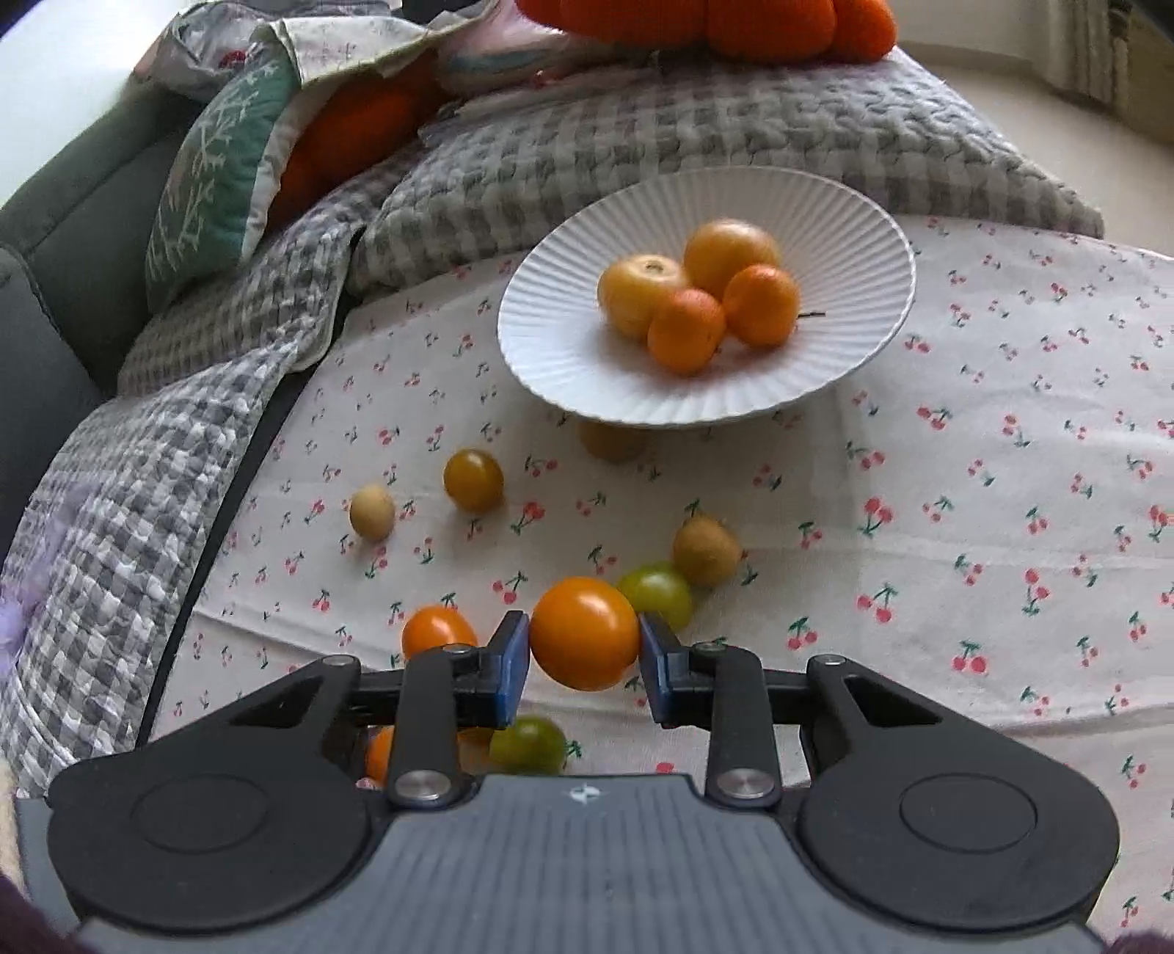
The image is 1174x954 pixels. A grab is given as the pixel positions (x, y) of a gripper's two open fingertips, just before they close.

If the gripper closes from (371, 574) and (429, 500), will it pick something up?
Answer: No

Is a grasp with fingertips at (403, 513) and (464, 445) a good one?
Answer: No

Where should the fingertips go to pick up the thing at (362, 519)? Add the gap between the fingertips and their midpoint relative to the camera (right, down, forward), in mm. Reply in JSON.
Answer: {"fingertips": [[351, 553], [407, 484]], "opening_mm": 48, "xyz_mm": [-109, 11, 277]}

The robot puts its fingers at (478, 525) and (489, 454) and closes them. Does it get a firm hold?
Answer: Yes

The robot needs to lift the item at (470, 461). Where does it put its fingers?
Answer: [[442, 524], [519, 457]]

